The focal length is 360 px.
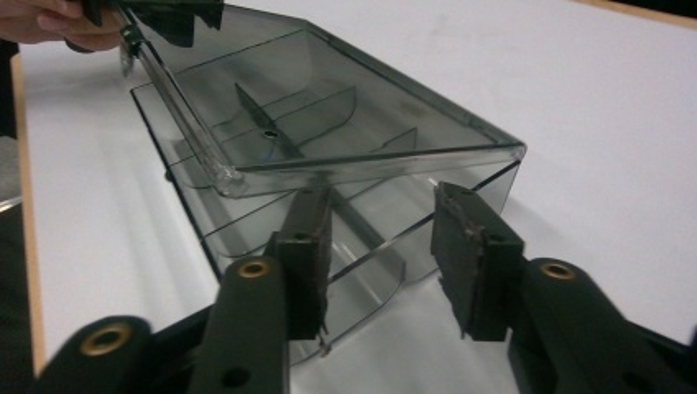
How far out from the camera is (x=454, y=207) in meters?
0.089

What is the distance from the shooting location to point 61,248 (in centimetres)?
18.8

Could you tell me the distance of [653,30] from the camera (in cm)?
31.4

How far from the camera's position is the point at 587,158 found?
8.13 inches

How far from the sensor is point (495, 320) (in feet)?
0.250

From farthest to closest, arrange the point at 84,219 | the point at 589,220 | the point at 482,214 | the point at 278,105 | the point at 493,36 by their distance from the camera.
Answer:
the point at 493,36 → the point at 278,105 → the point at 84,219 → the point at 589,220 → the point at 482,214

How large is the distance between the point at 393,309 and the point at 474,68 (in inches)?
8.74

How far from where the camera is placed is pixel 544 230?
173mm

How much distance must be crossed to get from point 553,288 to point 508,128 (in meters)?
0.189

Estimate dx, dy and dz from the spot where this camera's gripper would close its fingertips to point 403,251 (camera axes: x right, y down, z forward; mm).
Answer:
(11, 13, 17)

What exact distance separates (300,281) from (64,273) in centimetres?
16.5

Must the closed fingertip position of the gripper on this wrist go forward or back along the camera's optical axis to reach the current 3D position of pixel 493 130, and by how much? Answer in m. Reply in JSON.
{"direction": "forward", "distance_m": 0.041}

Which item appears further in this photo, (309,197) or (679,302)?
(679,302)

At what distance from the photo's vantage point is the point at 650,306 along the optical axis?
14.4 centimetres

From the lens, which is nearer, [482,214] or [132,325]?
[132,325]

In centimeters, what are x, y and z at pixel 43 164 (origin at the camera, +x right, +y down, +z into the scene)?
(-20.7, -2.2, 24.1)

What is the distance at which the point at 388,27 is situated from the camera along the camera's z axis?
0.359 meters

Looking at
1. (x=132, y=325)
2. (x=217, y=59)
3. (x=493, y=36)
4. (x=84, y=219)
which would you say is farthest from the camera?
(x=493, y=36)

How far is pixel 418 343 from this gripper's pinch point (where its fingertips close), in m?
0.061

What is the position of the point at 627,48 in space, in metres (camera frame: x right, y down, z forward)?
(0.232, -0.123, 0.295)

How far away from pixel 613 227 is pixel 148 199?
9.82 inches

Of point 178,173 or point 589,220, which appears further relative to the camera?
point 178,173

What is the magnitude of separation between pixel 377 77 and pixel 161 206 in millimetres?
143

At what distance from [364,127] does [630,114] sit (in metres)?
0.175

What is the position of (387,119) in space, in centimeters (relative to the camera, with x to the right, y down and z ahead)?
(2.3, -4.6, 21.1)

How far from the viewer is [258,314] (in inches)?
2.38

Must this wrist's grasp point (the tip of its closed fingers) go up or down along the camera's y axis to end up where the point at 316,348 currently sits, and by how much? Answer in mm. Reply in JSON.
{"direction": "down", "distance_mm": 53}
